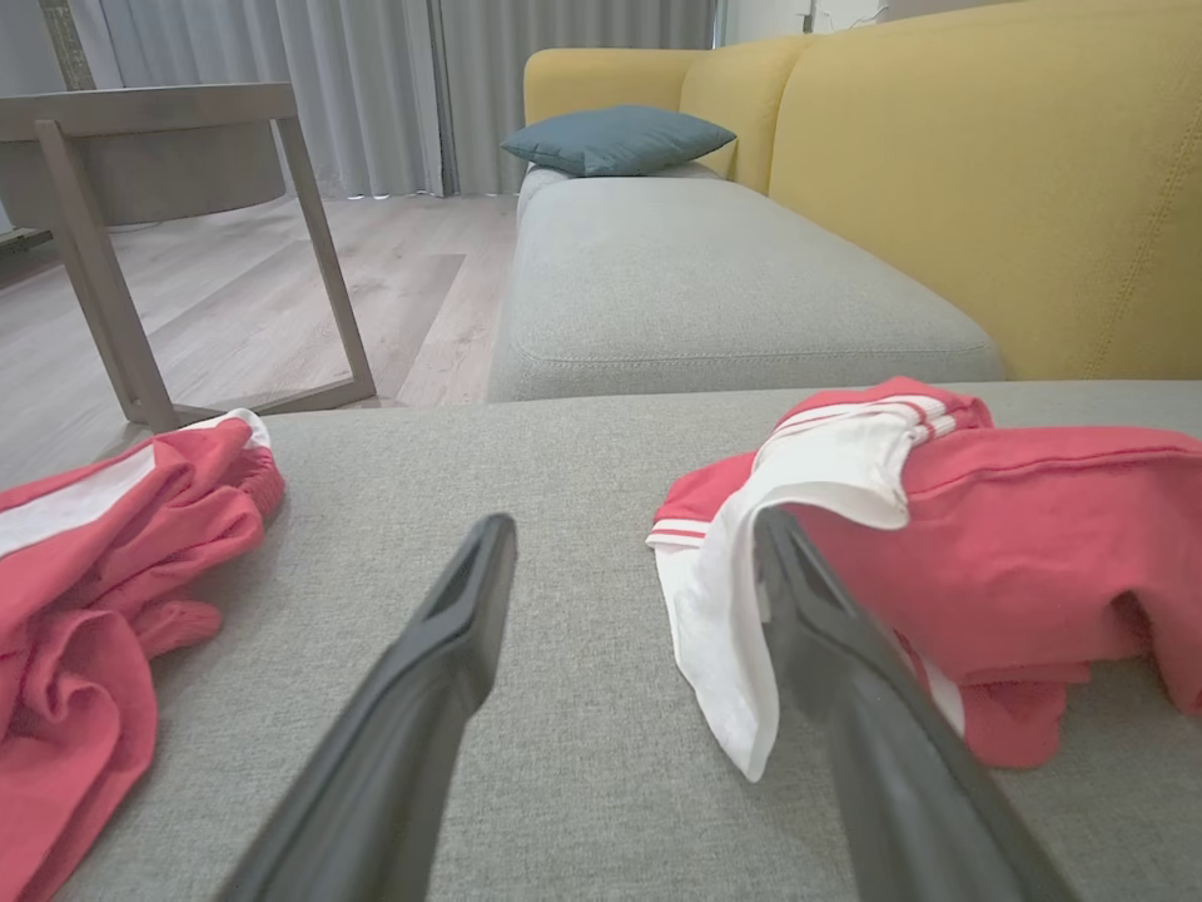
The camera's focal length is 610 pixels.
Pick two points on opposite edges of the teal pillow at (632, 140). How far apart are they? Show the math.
True span ≈ 64.3 cm
Edge pixels: (505, 140), (730, 140)
Span in pixels = 730 − 505 = 225 px
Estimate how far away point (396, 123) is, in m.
3.24
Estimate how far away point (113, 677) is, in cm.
20.4
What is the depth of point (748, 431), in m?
0.39
